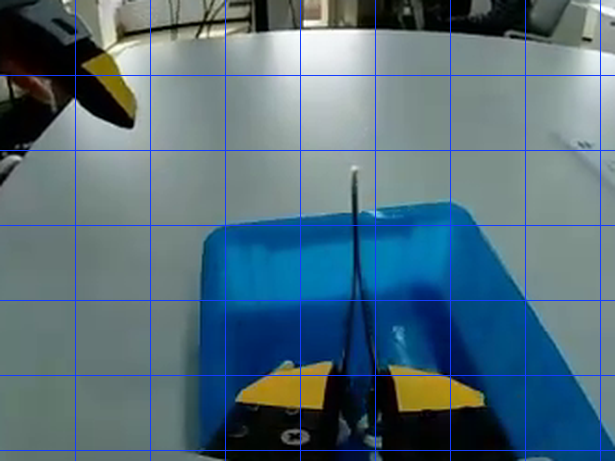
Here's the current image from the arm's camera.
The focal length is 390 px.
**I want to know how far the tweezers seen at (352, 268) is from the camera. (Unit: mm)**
approx. 188mm

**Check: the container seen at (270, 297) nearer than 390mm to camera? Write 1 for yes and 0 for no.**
1

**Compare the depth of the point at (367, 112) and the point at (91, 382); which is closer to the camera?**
the point at (91, 382)

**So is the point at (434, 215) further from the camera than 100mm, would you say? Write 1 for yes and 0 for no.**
1

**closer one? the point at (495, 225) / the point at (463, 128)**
the point at (495, 225)

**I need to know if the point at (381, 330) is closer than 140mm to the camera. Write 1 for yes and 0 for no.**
0

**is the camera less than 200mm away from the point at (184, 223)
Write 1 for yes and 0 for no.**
0

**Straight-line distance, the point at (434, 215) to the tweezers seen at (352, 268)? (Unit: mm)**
approx. 47mm

